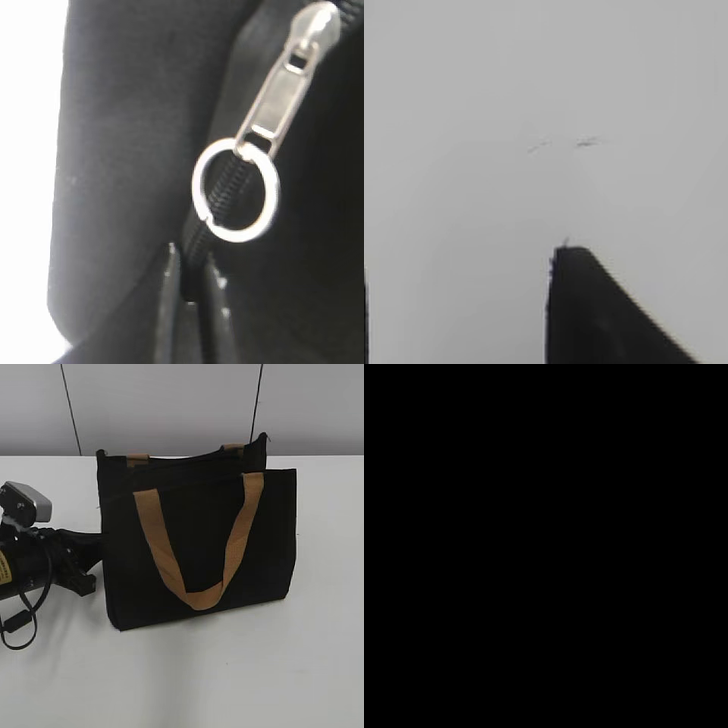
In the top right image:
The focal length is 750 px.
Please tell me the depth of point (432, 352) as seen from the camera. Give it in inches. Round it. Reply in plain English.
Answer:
Point (432, 352) has a depth from the camera of 13 inches.
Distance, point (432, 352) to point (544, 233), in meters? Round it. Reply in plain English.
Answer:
Point (432, 352) and point (544, 233) sit about 0.08 meters from each other.
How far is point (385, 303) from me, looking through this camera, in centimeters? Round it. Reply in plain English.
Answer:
The distance from the camera to point (385, 303) is 33 centimeters.
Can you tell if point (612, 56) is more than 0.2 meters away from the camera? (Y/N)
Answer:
Y
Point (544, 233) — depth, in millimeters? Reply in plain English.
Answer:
Seen from the camera, point (544, 233) lies at a depth of 360 millimeters.
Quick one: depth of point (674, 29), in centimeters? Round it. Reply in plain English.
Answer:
Looking through the camera, point (674, 29) is about 43 centimeters away.
